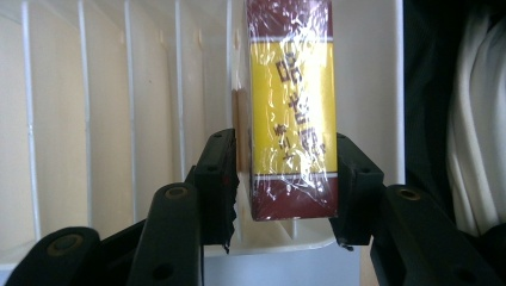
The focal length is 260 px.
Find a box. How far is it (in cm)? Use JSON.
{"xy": [292, 119], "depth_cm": 7.2}
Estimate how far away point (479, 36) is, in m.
0.23
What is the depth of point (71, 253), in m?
0.05
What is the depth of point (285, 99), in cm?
7.2
